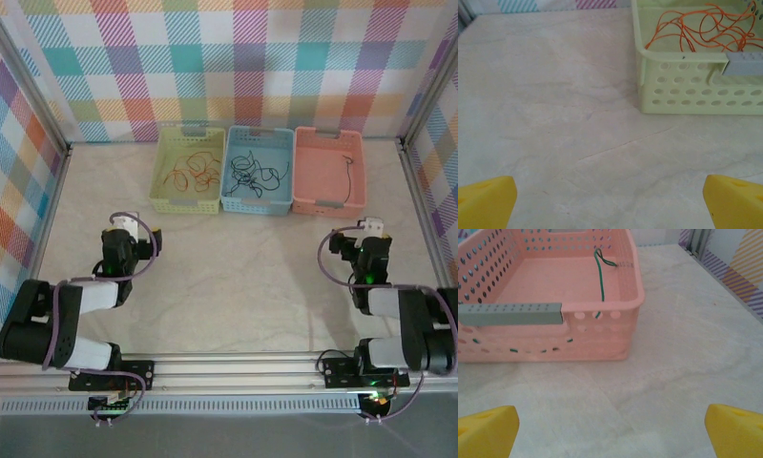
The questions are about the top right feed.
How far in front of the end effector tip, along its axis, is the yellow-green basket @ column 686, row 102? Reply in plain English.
The forward distance from the fingertips along the gripper's axis to the yellow-green basket @ column 686, row 102 is 10.4 cm.
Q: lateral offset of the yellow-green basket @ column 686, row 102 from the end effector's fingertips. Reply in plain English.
The sideways correction needed to align the end effector with the yellow-green basket @ column 686, row 102 is 7.8 cm right.
